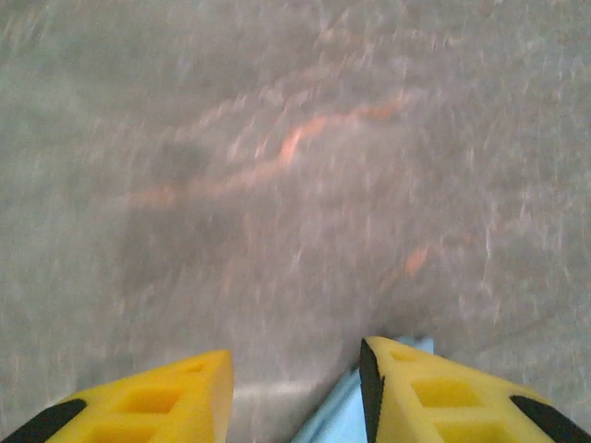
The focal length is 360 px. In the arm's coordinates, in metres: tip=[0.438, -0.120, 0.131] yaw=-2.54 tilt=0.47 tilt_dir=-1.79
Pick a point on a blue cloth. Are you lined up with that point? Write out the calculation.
Blue cloth: at (339, 420)
Spot straight below the gripper: (225, 259)
Offset right in the picture ≈ 0.065 m
Offset up in the picture ≈ -0.109 m
Picture right, in the arm's axes = (cos(yaw), sin(yaw)) = (cos(-2.54), sin(-2.54)) = (-0.824, -0.566)
Picture up, in the arm's axes = (-sin(yaw), cos(yaw)) = (0.566, -0.824)
Move = offset right × picture right + offset up × picture up = 0.065 × (-0.824, -0.566) + (-0.109) × (0.566, -0.824) = (-0.115, 0.053) m
New position = tip + move = (0.438, -0.120) + (-0.115, 0.053) = (0.323, -0.067) m
Distance to move = √((-0.115)² + 0.053²) = 0.127 m
Lined up (within 0.02 m)? 0.127 ≥ 0.02, so no
